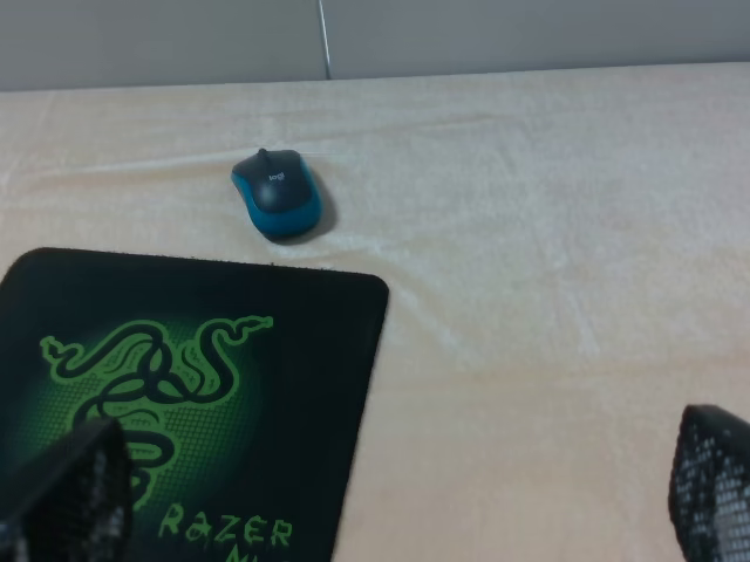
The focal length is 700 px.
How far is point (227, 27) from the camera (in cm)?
62.8
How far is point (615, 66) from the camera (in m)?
0.657
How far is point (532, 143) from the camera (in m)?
0.584
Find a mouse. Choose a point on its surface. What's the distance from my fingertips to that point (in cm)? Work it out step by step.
Where the fingertips would meet: pixel (400, 467), depth ≈ 12.0 cm
Mouse: pixel (274, 182), depth ≈ 51.1 cm
Forward = object depth - fingertip depth = 51.1 - 12.0 = 39.1 cm
Right of the fingertips ≈ -7.6 cm
Down from the fingertips ≈ -10.6 cm
Straight-line distance = √(forward² + right² + down²) = √(39.1² + (-7.6)² + (-10.6)²) = 41.2 cm
